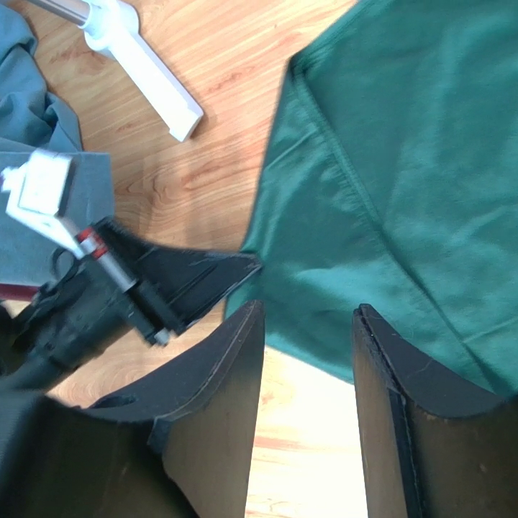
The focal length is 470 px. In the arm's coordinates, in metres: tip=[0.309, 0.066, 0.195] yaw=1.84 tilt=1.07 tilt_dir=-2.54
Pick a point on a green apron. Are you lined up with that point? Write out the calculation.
Green apron: at (481, 203)
Where the gripper would land, going straight down: (453, 306)
Gap right in the picture ≈ 0.022 m
Gap up in the picture ≈ 0.064 m
Picture right, in the arm's axes = (cos(yaw), sin(yaw)) = (cos(1.84), sin(1.84)) = (-0.266, 0.964)
Picture up, in the arm's axes = (-sin(yaw), cos(yaw)) = (-0.964, -0.266)
Move = gap right × picture right + gap up × picture up = 0.022 × (-0.266, 0.964) + 0.064 × (-0.964, -0.266) = (-0.068, 0.004) m
Target = tip + move = (0.309, 0.066) + (-0.068, 0.004) = (0.241, 0.070) m
Distance to move = √((-0.068)² + 0.004²) = 0.068 m
Lined up (within 0.02 m)? 0.068 ≥ 0.02, so no
